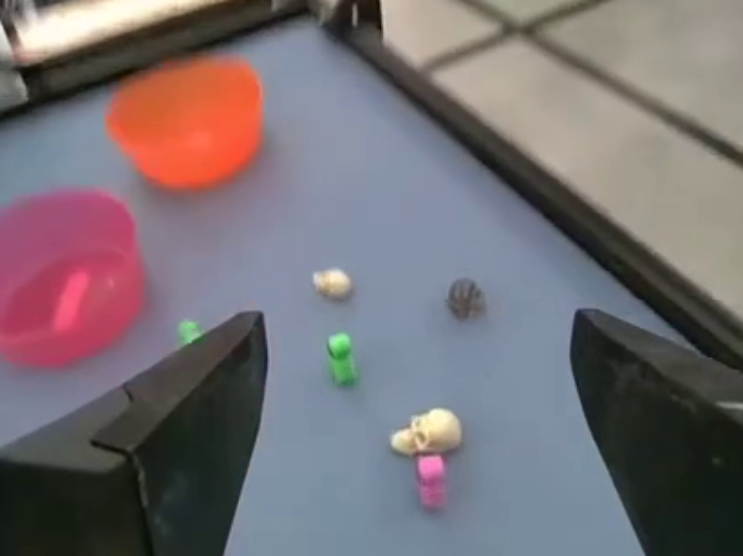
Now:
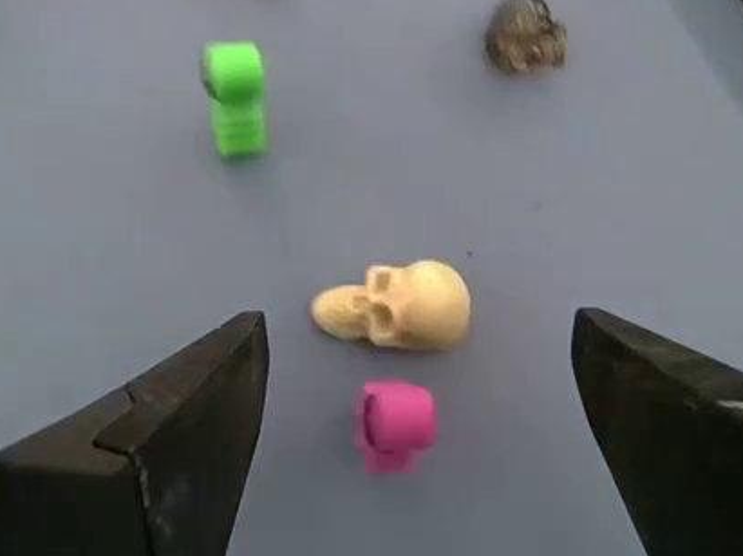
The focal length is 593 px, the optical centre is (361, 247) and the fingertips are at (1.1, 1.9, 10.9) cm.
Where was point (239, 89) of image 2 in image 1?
[342, 352]
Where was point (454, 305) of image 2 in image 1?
[451, 425]
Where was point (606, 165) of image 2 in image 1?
[520, 352]
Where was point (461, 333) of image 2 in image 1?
[458, 437]
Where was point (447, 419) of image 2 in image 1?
[463, 483]
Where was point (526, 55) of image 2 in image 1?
[467, 307]
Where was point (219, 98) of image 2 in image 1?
[334, 357]
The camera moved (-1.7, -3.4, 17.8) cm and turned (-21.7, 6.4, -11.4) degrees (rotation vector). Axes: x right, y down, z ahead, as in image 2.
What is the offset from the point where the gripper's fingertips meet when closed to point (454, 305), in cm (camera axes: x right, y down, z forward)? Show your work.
Same point in image 1: (451, 425)
Lens distortion: small
With the camera's turn undone = (451, 425) rotated by (21.7, -6.4, 11.4) degrees = (368, 203)
Disparity in y = 203 − 305 = -102 px
Pixels from centre = 203 − 247 = -44 px
Depth = (focal length × move down − pixels from centre × move ahead) ÷ disparity = (593 × (-3.4) − (-44) × 17.8) ÷ (-102) = (-2016.2 − (-783.2)) ÷ (-102) = -1233 ÷ (-102) = 12.1 cm
Right of the camera = (x − centre x) × depth ÷ focal length = (454 − 361) × 12.1 ÷ 593 = 1.9 cm
Down from the camera = (y − centre y) × depth ÷ focal length = (305 − 247) × 12.1 ÷ 593 = 1.2 cm
From the fingertips = (right, down, depth) − fingertips = (1.9, 1.2, 12.1) − (1.1, 1.9, 10.9) = (0.8, -0.7, 1.2) cm
Would closing now pinch that exact spot? maybe
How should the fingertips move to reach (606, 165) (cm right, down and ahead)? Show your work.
Same point in image 1: (520, 352)
Lens distortion: small
With the camera's turn undone = (520, 352) rotated by (21.7, -6.4, 11.4) degrees = (449, 149)
Disparity in x = 449 − 606 = -157 px
Pixels from centre = 449 − 361 = 88 px
Depth = (focal length × move right − pixels from centre × move ahead) ÷ disparity = (593 × (-1.7) − 88 × 17.8) ÷ (-157) = (-1008.1 − 1566.4) ÷ (-157) = -2574.5 ÷ (-157) = 16.4 cm
Right of the camera = (x − centre x) × depth ÷ focal length = (606 − 361) × 16.4 ÷ 593 = 6.8 cm
Down from the camera = (y − centre y) × depth ÷ focal length = (165 − 247) × 16.4 ÷ 593 = -2.3 cm
From the fingertips = (right, down, depth) − fingertips = (6.8, -2.3, 16.4) − (1.1, 1.9, 10.9) = (5.7, -4.2, 5.5) cm
Would closing now pinch that exact spot? no
